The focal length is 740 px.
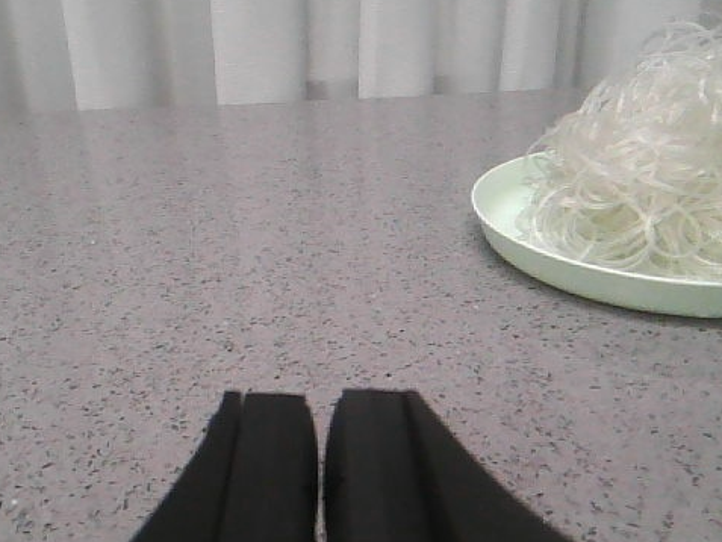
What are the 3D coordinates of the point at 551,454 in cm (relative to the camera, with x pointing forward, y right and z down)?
(23.4, 5.9, 5.7)

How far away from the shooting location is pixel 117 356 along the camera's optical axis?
0.956ft

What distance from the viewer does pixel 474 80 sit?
73.9 centimetres

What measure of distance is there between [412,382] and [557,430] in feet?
0.17

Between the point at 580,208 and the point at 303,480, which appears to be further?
the point at 580,208

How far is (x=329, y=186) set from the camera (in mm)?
475

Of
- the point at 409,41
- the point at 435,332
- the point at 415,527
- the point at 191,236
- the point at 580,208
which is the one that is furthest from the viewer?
the point at 409,41

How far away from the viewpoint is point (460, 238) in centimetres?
39.3

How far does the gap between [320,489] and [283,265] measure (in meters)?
0.28

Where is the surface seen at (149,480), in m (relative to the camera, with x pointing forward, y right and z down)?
(0.225, -0.065, 0.064)

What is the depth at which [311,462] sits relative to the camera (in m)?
0.10

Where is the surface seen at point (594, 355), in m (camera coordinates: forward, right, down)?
(0.287, 0.088, 0.032)

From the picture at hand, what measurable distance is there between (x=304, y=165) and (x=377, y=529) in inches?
17.72

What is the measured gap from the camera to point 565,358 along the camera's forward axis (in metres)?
0.28

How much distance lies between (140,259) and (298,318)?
0.11m

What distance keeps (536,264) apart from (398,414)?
0.772 feet

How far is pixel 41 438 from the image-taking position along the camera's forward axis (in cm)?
24.5

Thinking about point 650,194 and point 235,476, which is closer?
point 235,476

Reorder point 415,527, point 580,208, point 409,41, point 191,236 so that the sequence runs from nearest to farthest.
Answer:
point 415,527 → point 580,208 → point 191,236 → point 409,41

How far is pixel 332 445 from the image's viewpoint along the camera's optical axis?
0.340 feet

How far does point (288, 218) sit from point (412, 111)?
27.0cm

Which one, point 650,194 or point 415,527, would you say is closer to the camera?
point 415,527

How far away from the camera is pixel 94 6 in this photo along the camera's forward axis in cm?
66.1
